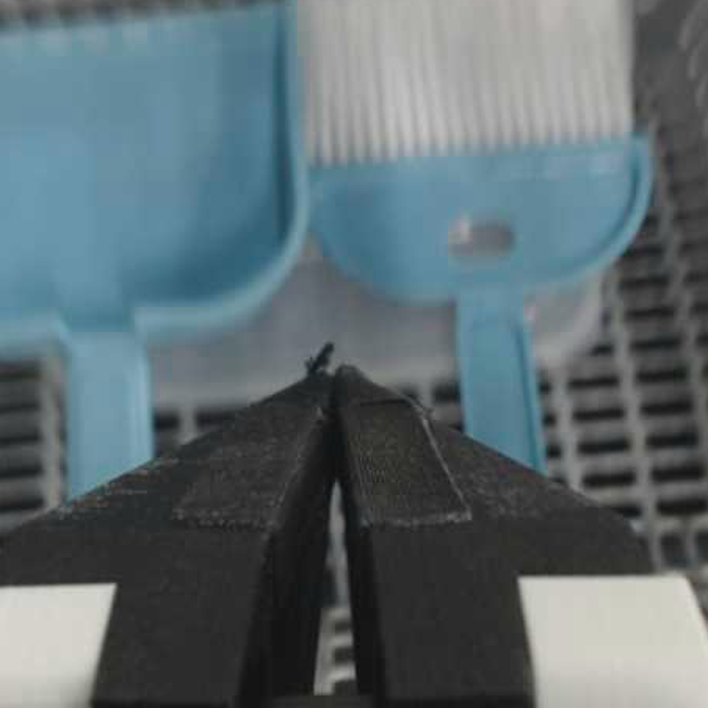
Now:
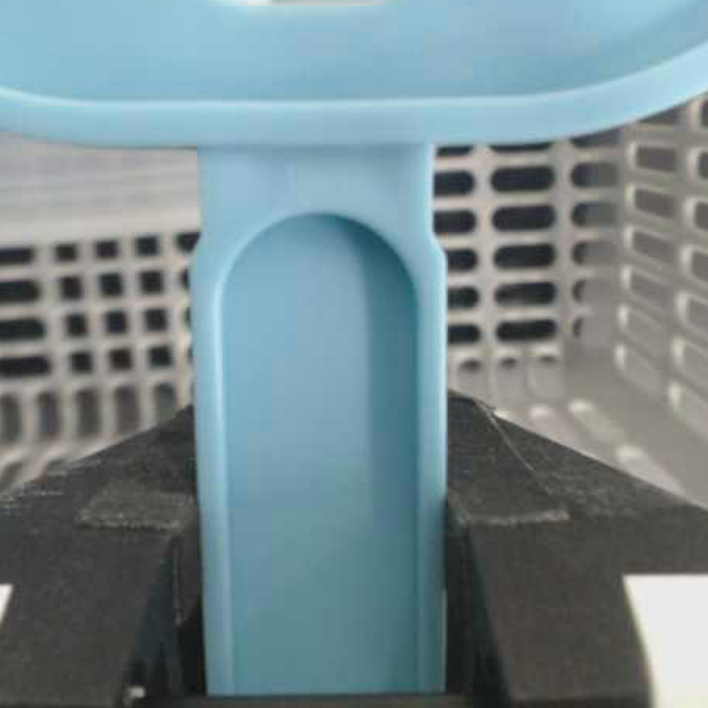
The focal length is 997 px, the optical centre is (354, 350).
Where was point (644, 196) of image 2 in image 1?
out of view
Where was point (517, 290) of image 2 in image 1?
[668, 472]
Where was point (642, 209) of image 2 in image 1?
out of view
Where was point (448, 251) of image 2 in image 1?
[603, 436]
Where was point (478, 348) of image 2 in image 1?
[640, 522]
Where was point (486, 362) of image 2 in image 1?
[648, 536]
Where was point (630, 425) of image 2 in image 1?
out of view
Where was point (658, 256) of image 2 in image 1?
out of view
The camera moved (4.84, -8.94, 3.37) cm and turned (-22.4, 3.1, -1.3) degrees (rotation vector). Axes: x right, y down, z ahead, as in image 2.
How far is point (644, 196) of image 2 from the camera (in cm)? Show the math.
In image 1: out of view, so can't triangulate
Estimated depth ≈ 35.4 cm
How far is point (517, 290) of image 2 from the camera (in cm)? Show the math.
In image 1: (668, 472)
Lens distortion: small
Corrected for the turn = (668, 472) rotated by (22.4, -3.1, 1.3) degrees = (619, 83)
Shift in y = 83 - 290 = -207 px
Pixels from centre = 83 - 350 = -267 px
Depth = (focal length · move down - pixels from centre · move ahead) / shift = (997 · (-8.94) - (-267) · 3.37) / (-207) = (-8913.18 - (-899.79)) / (-207) = -8013.39 / (-207) = 38.7 cm
